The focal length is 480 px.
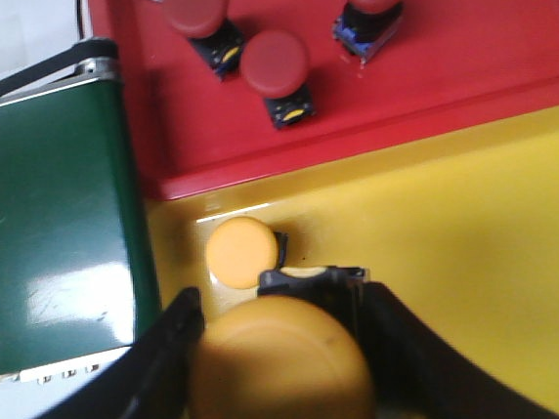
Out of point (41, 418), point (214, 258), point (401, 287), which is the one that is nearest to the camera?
point (41, 418)

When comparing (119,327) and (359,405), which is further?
(119,327)

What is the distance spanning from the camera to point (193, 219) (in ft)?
1.089

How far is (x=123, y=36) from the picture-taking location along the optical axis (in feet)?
1.085

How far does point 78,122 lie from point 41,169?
0.034 metres

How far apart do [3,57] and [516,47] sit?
368mm

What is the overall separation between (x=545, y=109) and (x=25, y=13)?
0.370 meters

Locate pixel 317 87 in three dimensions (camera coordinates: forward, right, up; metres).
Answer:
(0.331, 0.026, 0.085)

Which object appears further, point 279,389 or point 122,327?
point 122,327

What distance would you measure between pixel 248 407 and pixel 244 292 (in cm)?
23.4

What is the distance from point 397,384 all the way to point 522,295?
0.895 feet

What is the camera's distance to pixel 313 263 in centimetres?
32.4

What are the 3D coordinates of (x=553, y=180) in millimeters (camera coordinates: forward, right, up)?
(313, 177, 19)

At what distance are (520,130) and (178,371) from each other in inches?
11.50

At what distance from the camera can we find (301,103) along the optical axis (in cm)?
29.1

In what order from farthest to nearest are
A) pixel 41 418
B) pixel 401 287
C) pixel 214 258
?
pixel 401 287, pixel 214 258, pixel 41 418

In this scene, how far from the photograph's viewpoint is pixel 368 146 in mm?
294

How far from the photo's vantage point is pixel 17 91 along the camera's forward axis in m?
0.287

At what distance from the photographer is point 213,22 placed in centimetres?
26.6

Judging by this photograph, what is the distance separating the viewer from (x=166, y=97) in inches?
13.41

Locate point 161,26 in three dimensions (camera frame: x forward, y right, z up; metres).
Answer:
(0.346, -0.085, 0.132)

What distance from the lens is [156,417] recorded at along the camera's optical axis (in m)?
0.067

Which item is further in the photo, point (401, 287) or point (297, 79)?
point (401, 287)
